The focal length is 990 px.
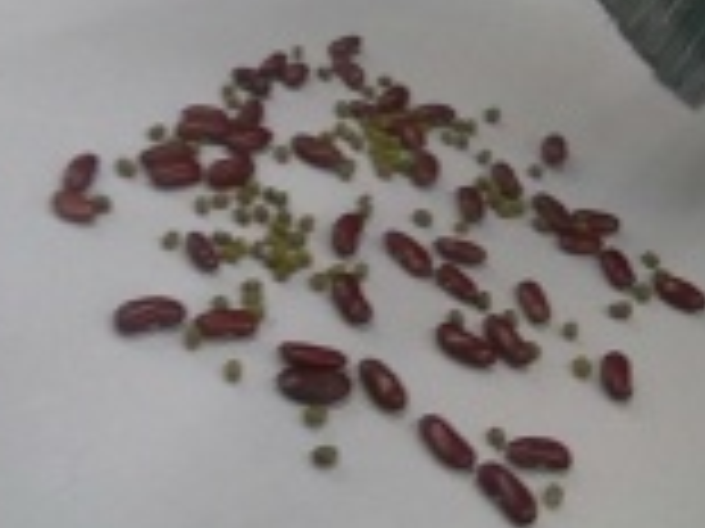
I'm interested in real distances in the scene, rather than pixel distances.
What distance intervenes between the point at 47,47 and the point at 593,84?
0.656 ft

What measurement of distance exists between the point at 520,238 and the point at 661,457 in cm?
7.8

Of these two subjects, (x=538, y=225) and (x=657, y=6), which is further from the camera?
(x=538, y=225)

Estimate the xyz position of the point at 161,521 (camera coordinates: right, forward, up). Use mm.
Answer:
(-39, 202, -52)

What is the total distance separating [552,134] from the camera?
0.343 meters

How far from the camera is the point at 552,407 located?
24.9 cm

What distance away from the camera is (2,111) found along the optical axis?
0.287 m

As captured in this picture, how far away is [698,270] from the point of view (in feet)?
0.995

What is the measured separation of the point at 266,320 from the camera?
249 millimetres

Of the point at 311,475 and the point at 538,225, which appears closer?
the point at 311,475

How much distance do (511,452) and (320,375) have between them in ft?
0.157

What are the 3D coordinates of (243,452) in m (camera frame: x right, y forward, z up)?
(-0.024, 0.219, -0.041)

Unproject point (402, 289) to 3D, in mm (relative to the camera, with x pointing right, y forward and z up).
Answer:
(13, 269, -6)

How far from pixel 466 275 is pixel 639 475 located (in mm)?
69

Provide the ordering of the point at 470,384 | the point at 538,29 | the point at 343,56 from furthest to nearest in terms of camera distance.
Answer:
the point at 538,29, the point at 343,56, the point at 470,384

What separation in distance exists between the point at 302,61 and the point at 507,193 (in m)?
0.089

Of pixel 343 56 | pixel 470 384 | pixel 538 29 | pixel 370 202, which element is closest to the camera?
pixel 470 384

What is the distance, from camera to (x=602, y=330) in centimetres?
27.4

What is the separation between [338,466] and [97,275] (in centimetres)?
7.9

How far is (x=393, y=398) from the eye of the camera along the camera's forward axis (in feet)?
0.773

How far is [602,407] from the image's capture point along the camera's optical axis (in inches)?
9.97

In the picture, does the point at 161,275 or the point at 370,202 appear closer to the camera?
the point at 161,275

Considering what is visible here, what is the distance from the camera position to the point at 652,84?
385 millimetres
